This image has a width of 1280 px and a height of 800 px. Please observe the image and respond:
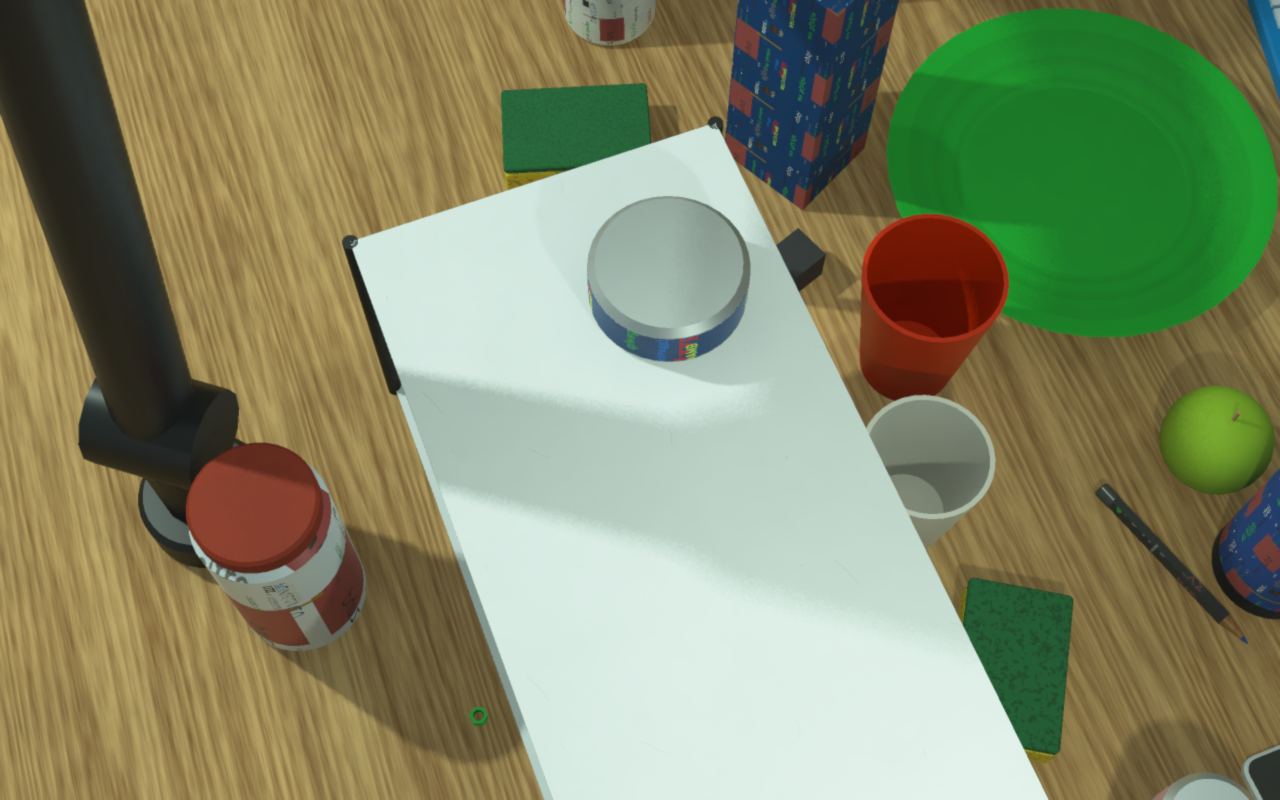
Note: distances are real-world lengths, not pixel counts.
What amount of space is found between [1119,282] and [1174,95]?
0.518 feet

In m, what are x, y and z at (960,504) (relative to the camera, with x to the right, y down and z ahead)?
(0.193, 0.063, 0.974)

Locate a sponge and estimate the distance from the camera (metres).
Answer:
[569, 128], 1.103 metres

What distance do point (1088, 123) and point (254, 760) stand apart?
70.2 cm

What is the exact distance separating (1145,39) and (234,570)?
0.731 meters

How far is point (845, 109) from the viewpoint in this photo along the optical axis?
3.406 feet

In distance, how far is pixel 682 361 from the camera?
2.789 feet

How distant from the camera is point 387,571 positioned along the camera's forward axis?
0.997 meters

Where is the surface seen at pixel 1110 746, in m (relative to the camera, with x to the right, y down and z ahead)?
(0.278, 0.205, 0.954)

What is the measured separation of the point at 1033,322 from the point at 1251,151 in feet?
0.697

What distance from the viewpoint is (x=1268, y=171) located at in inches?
43.22

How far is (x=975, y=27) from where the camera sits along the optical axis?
3.761ft

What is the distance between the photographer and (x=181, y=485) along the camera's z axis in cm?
87.8

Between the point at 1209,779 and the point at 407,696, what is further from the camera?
the point at 407,696

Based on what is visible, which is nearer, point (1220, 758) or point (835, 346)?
point (1220, 758)

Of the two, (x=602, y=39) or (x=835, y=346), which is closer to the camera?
(x=835, y=346)

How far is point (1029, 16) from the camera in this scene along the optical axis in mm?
1152

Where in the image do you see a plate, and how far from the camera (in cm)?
(1089, 167), 111.9 cm

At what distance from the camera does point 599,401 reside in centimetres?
84.0
